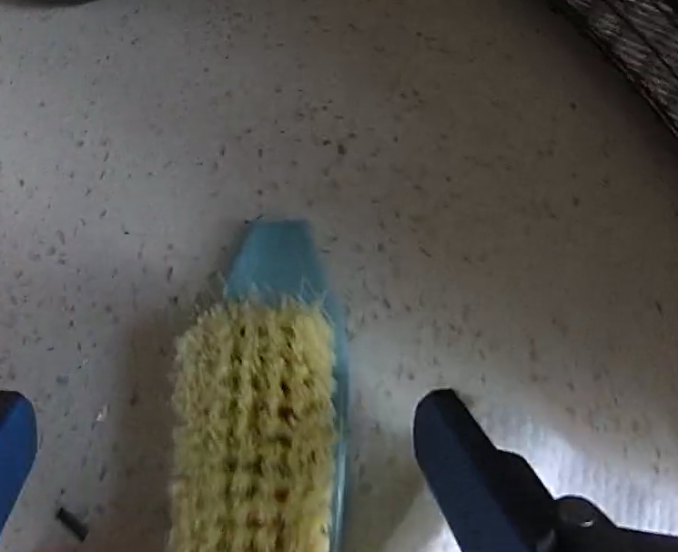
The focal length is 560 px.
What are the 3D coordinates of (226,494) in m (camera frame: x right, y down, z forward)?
(-0.020, 0.042, 0.100)

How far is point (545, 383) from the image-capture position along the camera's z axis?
0.444ft

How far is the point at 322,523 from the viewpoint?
0.328 ft

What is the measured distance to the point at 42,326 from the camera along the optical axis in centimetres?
13.5

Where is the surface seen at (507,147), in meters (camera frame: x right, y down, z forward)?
(0.051, -0.037, 0.156)

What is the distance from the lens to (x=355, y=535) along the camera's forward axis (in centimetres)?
12.2

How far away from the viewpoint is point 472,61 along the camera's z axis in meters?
0.166

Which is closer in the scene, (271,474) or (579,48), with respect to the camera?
(271,474)

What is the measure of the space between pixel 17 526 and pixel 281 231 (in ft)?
0.347

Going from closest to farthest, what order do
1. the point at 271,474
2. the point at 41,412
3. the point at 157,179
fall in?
the point at 271,474
the point at 41,412
the point at 157,179

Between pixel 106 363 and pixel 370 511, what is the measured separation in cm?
7.6

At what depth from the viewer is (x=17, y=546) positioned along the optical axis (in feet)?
0.377

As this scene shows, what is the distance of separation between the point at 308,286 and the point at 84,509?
0.080 meters

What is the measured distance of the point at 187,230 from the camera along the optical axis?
0.476 feet

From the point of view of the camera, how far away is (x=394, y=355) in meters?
0.136

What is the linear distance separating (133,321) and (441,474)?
86 mm

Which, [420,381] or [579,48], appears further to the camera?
[579,48]
